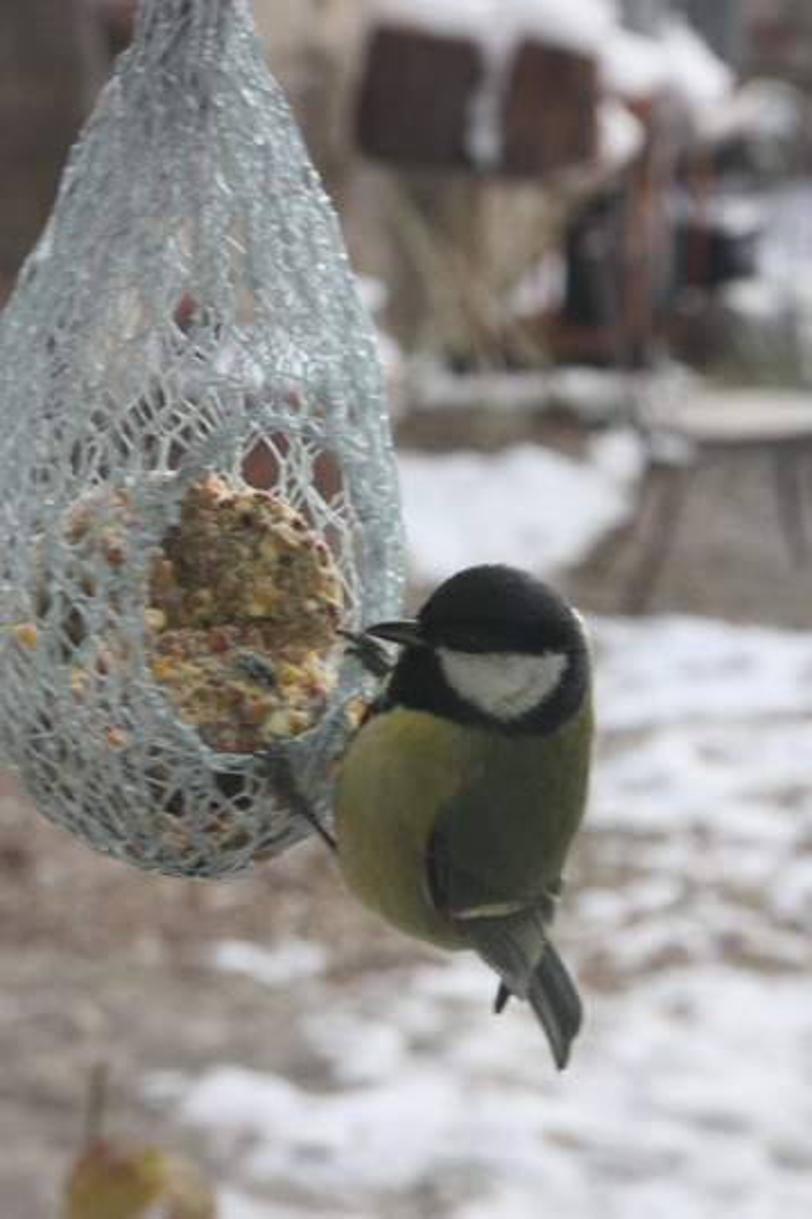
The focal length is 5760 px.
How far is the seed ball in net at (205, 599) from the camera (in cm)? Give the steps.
Edges: (80, 590), (343, 590)
Real span ≈ 5.3 cm
Span in the image = 343 - 80 = 263 px
Distance = focal length × real span / span in the image = 5760 × 5.3 / 263 = 116.1 cm
